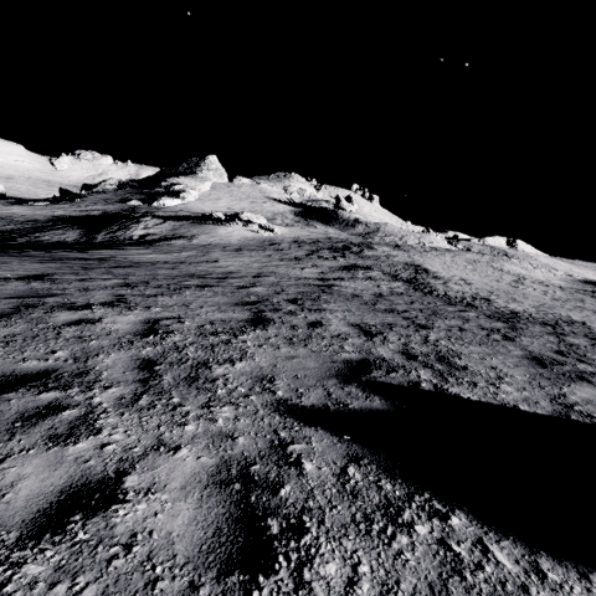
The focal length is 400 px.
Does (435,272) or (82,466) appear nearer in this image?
(82,466)

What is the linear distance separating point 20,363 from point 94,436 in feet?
5.86

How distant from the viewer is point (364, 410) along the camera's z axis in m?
4.29

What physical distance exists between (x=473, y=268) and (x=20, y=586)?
3455 centimetres

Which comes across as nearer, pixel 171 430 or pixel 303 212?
pixel 171 430

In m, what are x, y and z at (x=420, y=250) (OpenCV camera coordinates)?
(11.53, -4.64, 38.40)

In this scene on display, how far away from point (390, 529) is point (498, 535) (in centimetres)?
72

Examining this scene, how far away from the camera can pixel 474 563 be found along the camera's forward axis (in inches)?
96.2

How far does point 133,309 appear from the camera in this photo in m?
7.02

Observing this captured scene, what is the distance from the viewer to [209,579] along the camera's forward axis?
6.67ft

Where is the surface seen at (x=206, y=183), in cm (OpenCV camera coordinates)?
(-1700, -2142, 7184)

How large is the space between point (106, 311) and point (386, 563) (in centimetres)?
590

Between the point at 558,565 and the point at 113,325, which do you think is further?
the point at 113,325

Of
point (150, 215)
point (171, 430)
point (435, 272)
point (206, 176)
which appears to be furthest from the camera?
point (206, 176)

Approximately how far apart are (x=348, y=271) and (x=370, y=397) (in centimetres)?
1672

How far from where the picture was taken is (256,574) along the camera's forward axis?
2110mm

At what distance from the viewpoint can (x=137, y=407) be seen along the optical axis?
3.60 meters

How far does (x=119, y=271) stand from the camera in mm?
11926

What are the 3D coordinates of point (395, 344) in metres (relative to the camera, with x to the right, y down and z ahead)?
(1.73, 0.82, 7.30)

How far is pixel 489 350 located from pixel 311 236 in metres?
31.0

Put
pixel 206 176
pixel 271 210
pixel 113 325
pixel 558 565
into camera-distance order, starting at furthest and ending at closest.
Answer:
1. pixel 206 176
2. pixel 271 210
3. pixel 113 325
4. pixel 558 565

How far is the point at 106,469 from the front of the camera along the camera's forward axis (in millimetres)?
2700

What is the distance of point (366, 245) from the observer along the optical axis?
36570 millimetres
